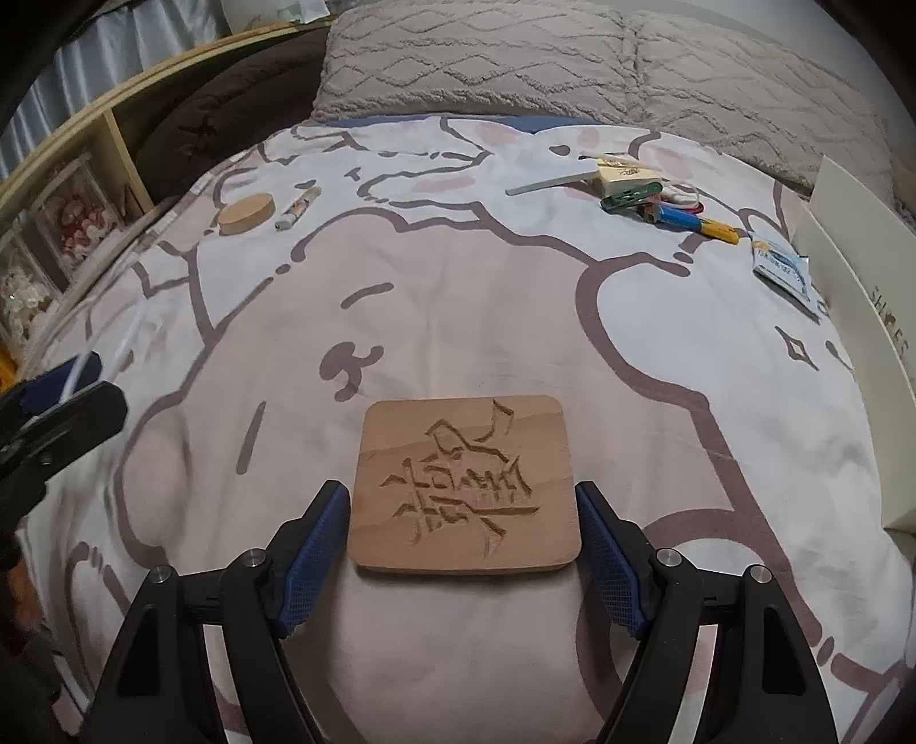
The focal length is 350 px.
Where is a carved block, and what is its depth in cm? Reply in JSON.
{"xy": [465, 487], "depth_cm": 10.2}
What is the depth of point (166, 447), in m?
0.141
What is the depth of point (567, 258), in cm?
19.3
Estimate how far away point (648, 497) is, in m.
0.112
